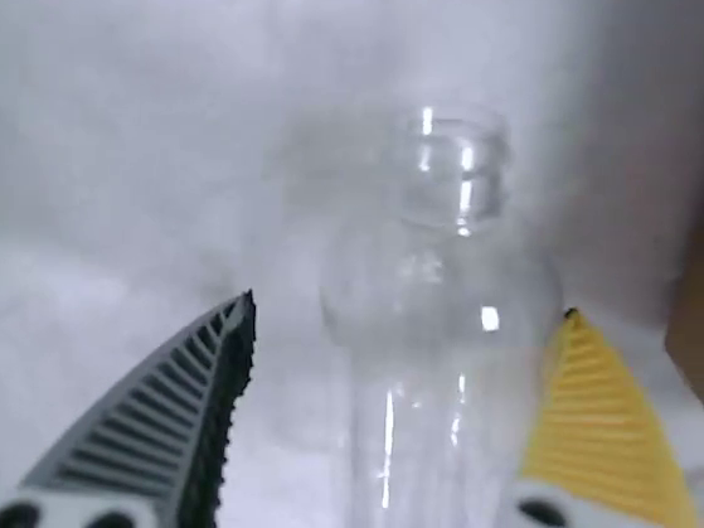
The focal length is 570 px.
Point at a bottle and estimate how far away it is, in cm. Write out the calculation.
Position in the image: (442, 295)
Opposite edges: (328, 330), (560, 304)
Size in the image = sqrt((560 - 328)**2 + (330 - 304)**2) = 233 px
Actual size ~ 5.2 cm
Distance = focal length * actual size / size in the image = 570 * 5.2 / 233 = 12.7 cm
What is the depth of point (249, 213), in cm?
11.7
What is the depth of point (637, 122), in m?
0.110
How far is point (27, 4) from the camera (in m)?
0.096
